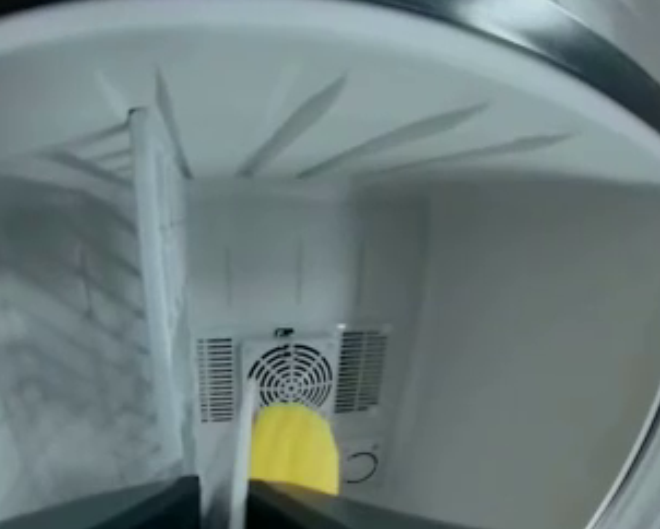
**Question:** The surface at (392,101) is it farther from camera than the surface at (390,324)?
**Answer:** Nope.

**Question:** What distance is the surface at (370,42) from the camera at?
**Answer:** 2.4 inches.

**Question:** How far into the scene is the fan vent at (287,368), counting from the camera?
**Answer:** 10.9 inches.

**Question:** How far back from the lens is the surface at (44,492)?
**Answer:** 7.5 inches.

